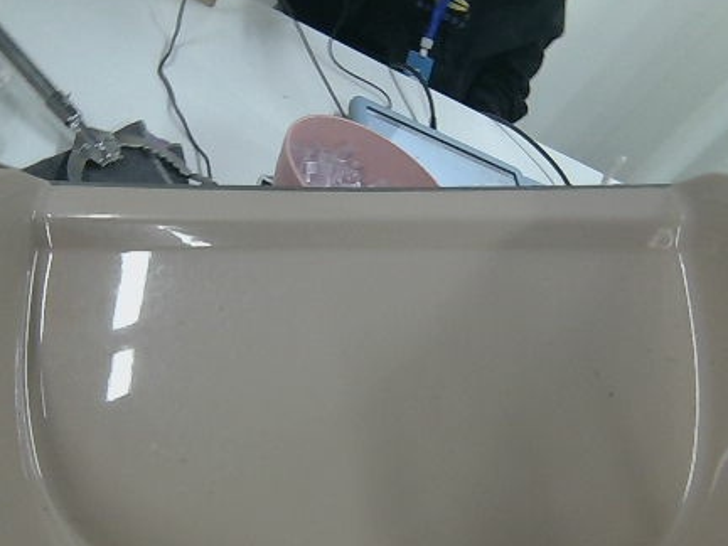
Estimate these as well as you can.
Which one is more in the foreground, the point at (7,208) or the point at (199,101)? It's the point at (7,208).
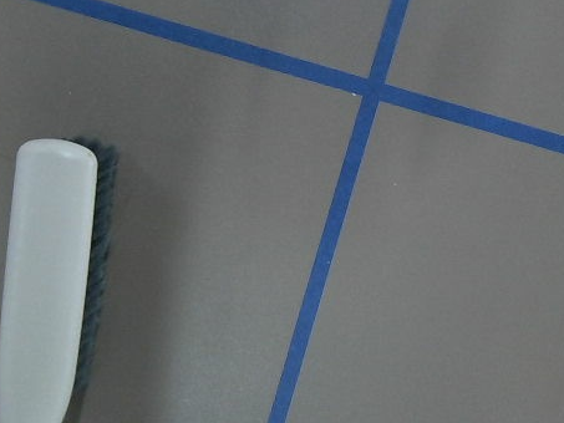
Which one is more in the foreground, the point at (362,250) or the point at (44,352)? It's the point at (44,352).
